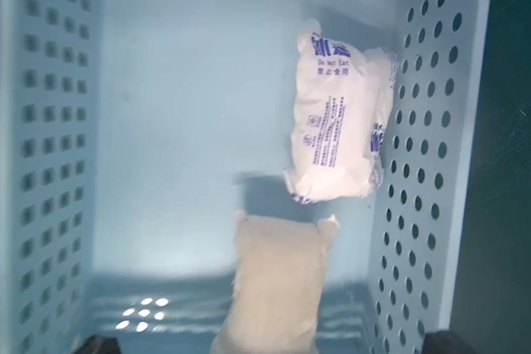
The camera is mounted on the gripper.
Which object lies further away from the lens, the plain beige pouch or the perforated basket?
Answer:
The plain beige pouch.
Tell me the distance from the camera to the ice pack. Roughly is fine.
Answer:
8 inches.
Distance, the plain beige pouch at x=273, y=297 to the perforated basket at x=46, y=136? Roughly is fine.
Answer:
6 inches.
